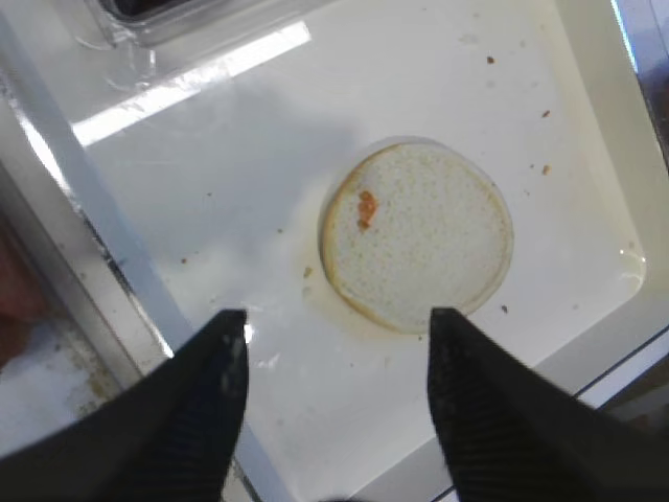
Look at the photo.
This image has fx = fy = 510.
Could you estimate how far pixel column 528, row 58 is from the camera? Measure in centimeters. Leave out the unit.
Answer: 25.3
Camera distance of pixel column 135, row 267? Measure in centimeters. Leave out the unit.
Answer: 20.5
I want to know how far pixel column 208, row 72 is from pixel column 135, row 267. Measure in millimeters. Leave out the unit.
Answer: 83
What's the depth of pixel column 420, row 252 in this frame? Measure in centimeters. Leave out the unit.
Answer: 23.6
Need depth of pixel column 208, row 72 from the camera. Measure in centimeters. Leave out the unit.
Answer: 20.8
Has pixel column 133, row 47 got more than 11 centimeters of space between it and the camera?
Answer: yep
